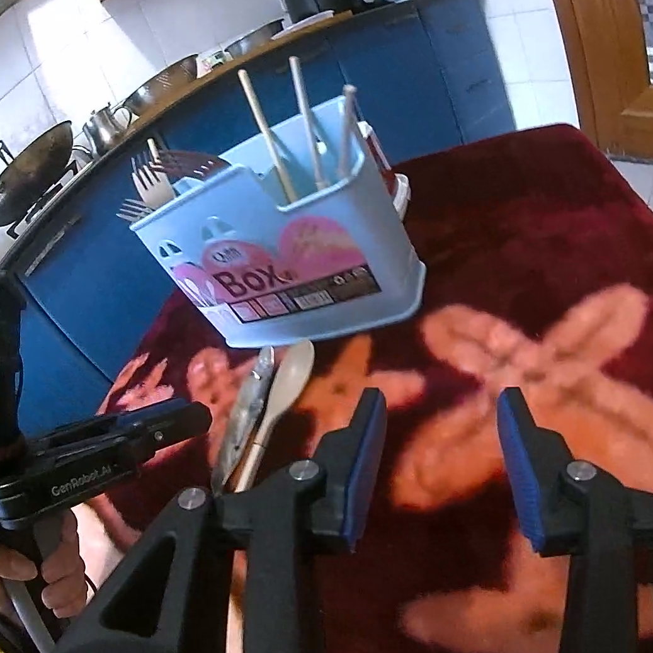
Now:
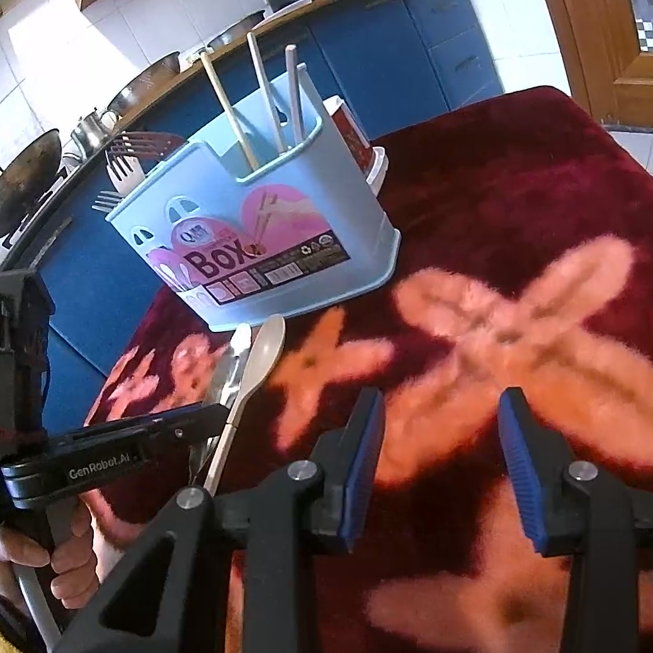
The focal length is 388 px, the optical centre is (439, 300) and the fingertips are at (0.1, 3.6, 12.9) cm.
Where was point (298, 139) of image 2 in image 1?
[341, 174]
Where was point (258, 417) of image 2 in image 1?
[287, 439]
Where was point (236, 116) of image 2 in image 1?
[273, 139]
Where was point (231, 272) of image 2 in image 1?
[260, 294]
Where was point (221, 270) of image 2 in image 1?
[250, 291]
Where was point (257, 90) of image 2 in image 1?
[297, 117]
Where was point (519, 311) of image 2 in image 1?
[542, 352]
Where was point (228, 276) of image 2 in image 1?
[256, 298]
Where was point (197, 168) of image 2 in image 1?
[237, 192]
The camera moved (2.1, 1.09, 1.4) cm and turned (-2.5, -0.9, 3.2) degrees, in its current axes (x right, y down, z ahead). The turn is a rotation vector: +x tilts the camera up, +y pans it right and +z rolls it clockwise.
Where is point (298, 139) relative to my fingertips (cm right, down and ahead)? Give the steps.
Match in image 1: (341, 174)
Lens distortion: too large to triangulate
Depth by eye ≈ 19.1 cm
Right of the camera ≈ -7.8 cm
Down from the camera ≈ -8.9 cm
From the fingertips = (right, down, depth) - fingertips = (-7.8, -8.9, 19.1) - (0.1, 3.6, 12.9) = (-7.9, -12.5, 6.2) cm
Between the fingers? no
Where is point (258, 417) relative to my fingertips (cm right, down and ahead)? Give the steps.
Match in image 1: (287, 439)
Lens distortion: too large to triangulate
Depth by eye ≈ 19.8 cm
Right of the camera ≈ -10.4 cm
Down from the camera ≈ 6.7 cm
From the fingertips = (right, down, depth) - fingertips = (-10.4, 6.7, 19.8) - (0.1, 3.6, 12.9) = (-10.5, 3.1, 6.9) cm
Between the fingers? no
